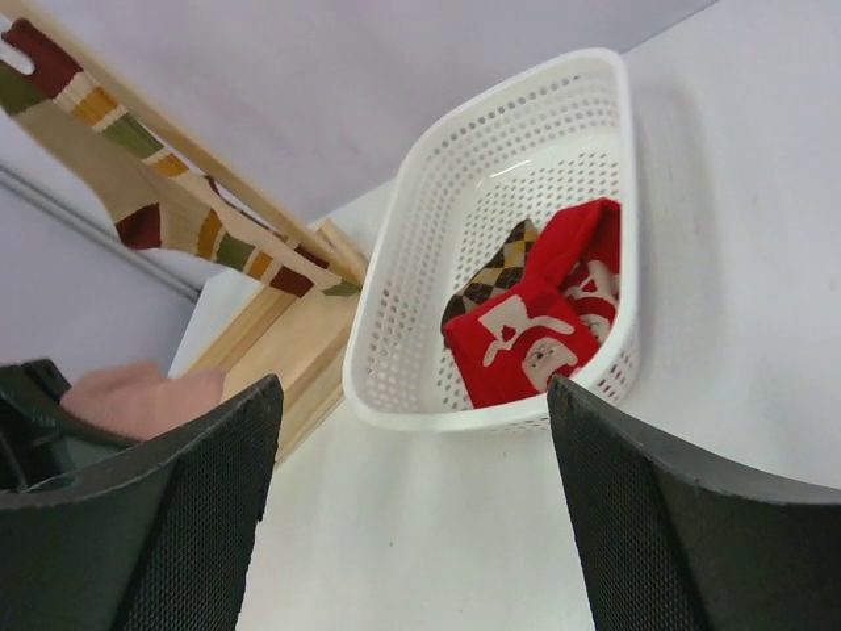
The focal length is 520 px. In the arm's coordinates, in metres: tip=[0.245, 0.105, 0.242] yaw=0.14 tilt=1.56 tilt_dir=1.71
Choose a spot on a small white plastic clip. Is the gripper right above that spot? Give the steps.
Small white plastic clip: pixel (28, 66)
Where the gripper would land: (658, 561)
Offset right in the image ≈ -0.252 m
Offset up in the image ≈ 0.306 m
Image right, in the arm's axes = (cos(yaw), sin(yaw)) = (cos(0.14), sin(0.14)) = (0.990, 0.140)
Image up, in the arm's axes = (-sin(yaw), cos(yaw)) = (-0.140, 0.990)
Move = offset right × image right + offset up × image up = -0.252 × (0.990, 0.140) + 0.306 × (-0.140, 0.990) = (-0.292, 0.268) m
New position = tip + move = (0.245, 0.105) + (-0.292, 0.268) = (-0.047, 0.373) m
Distance to move = √((-0.292)² + 0.268²) = 0.396 m
Lined up (within 0.02 m)? 0.396 ≥ 0.02, so no
